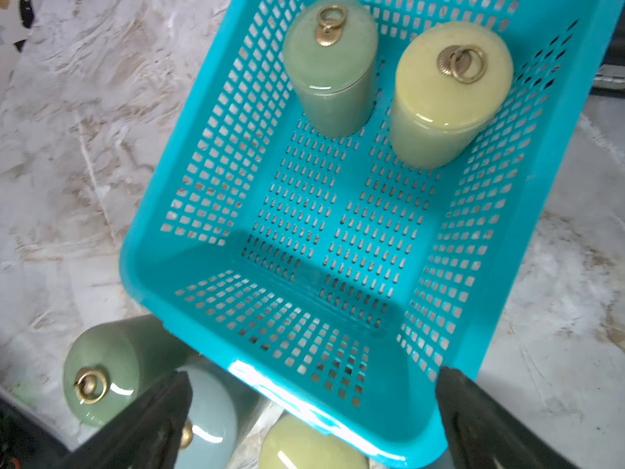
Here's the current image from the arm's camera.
Distance of pixel [82, 186] from the lens?
Answer:
36.9 cm
What distance is pixel [147, 358] from the camera at?
Answer:
22.9 cm
How far do you reckon pixel [100, 330] is from pixel [147, 358]?
Answer:
4.9 cm
